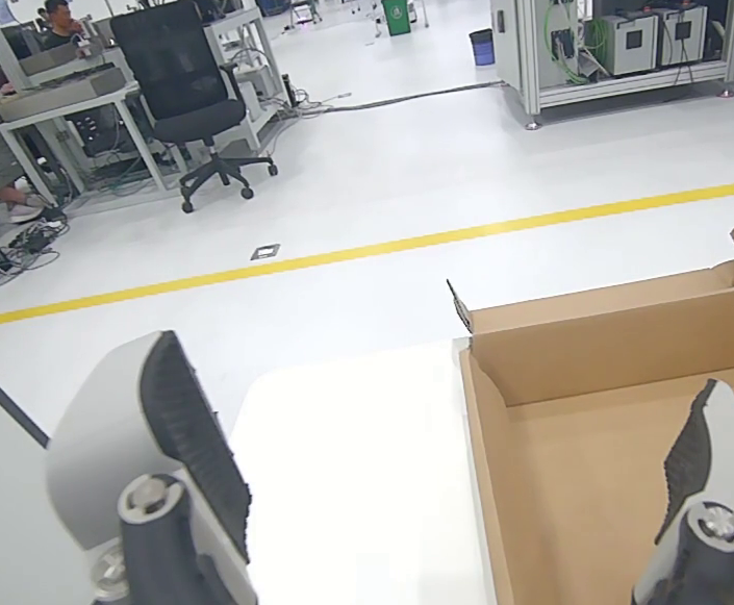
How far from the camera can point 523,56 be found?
9.026ft

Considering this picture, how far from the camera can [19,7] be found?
4.09 m

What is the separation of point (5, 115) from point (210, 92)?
1376 millimetres

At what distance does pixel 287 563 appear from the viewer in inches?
13.29

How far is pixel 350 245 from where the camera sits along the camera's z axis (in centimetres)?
227.3

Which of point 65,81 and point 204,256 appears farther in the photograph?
point 65,81

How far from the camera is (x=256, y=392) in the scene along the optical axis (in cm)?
49.4

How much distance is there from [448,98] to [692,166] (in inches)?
77.15

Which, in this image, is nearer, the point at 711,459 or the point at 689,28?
the point at 711,459

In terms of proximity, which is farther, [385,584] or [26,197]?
[26,197]

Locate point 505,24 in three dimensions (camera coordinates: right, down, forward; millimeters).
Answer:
(806, -1627, 2957)

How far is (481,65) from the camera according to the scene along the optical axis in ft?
13.64

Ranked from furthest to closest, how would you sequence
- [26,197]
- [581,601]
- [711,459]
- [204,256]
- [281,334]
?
1. [26,197]
2. [204,256]
3. [281,334]
4. [581,601]
5. [711,459]

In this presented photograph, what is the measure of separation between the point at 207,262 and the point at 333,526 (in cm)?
226.5

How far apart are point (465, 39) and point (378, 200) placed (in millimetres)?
3113

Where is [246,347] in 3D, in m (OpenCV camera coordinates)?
(-0.429, 0.163, 1.850)

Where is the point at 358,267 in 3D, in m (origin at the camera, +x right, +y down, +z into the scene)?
(-0.030, -0.142, 2.089)

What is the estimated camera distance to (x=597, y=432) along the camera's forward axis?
0.34 metres

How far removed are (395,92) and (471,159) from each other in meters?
1.64

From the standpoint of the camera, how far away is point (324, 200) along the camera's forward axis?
2.73 meters

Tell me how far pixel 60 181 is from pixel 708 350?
14.195ft

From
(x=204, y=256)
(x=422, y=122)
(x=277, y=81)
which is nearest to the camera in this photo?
(x=204, y=256)

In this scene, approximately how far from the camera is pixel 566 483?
0.31m
